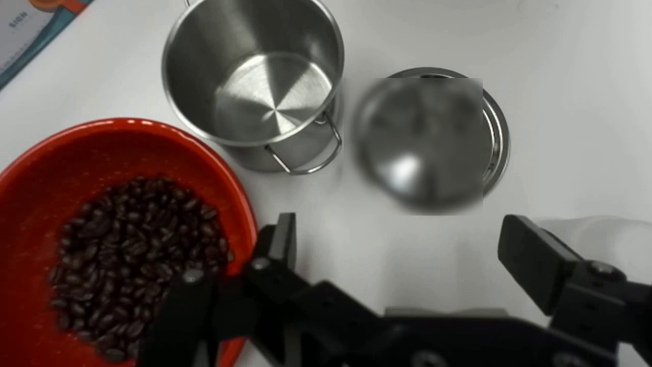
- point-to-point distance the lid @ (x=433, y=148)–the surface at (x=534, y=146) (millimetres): 64
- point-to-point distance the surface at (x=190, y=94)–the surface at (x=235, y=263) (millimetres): 101
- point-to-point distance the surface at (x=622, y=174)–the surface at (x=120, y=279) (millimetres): 311
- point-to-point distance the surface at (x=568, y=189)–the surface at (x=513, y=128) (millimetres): 50
